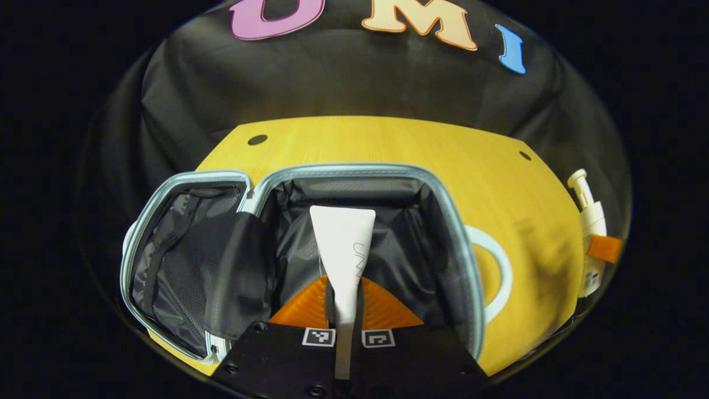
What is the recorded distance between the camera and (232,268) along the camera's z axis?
0.444 feet

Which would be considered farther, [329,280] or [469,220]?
[469,220]

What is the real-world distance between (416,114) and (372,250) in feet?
1.675

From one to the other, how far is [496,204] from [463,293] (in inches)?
9.97

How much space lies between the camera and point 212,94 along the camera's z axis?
367 millimetres

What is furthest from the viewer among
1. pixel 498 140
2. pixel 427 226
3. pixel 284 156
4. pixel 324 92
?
pixel 498 140

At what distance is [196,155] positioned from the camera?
1.748 ft

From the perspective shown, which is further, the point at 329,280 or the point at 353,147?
the point at 353,147

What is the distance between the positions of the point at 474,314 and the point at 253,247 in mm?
225

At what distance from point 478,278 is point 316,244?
7.23 inches

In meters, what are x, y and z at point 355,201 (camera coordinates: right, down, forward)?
(0.001, 0.003, 0.242)

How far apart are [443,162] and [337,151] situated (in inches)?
9.23

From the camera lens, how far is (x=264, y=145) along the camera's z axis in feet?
1.346

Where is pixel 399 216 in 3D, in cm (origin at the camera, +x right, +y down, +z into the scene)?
(6.0, 2.6, 24.4)

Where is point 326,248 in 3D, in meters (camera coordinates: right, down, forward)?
(-0.020, 0.039, 0.128)

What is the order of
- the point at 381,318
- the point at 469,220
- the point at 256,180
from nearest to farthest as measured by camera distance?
the point at 381,318 → the point at 469,220 → the point at 256,180

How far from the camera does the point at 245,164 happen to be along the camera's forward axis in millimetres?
361

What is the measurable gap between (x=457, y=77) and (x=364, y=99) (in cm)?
31.6

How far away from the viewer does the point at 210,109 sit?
41.3 cm

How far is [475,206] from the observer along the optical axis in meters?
0.286

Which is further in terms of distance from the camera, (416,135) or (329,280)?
(416,135)

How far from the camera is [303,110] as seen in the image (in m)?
0.488

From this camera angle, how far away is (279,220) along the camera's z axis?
9.06 inches
